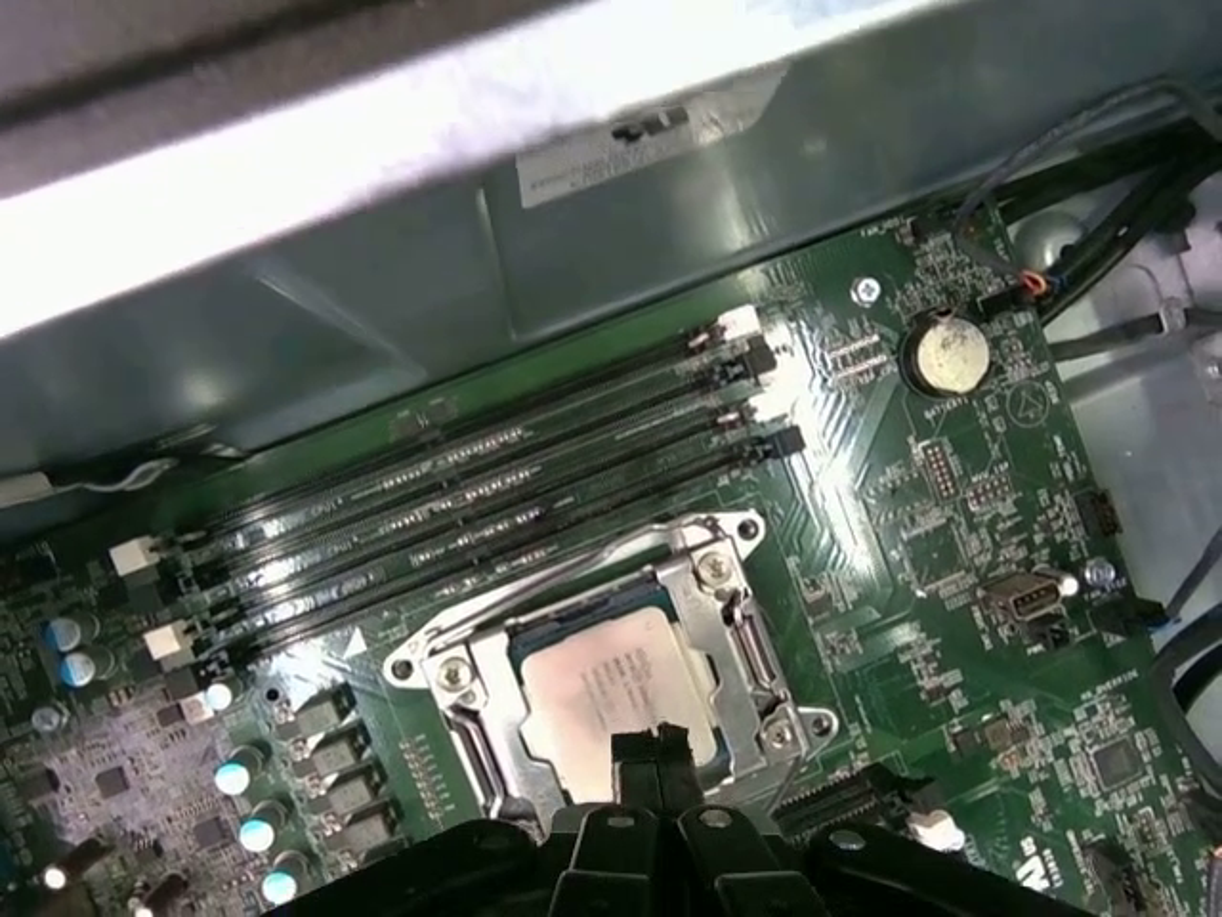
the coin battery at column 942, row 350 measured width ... 23 mm.
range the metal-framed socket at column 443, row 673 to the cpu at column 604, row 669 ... 39 mm.
